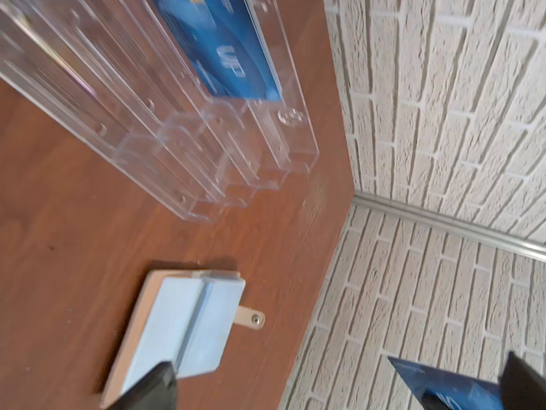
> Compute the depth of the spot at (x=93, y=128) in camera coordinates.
Approx. 24.1 centimeters
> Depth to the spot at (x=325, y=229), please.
Approx. 78.0 centimeters
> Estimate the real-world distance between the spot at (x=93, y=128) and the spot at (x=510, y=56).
Approx. 49.9 centimeters
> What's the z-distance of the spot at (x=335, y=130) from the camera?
Approx. 65.8 centimeters
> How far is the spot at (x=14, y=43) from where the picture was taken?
Approx. 19.3 centimeters
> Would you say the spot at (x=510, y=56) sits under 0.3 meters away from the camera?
No
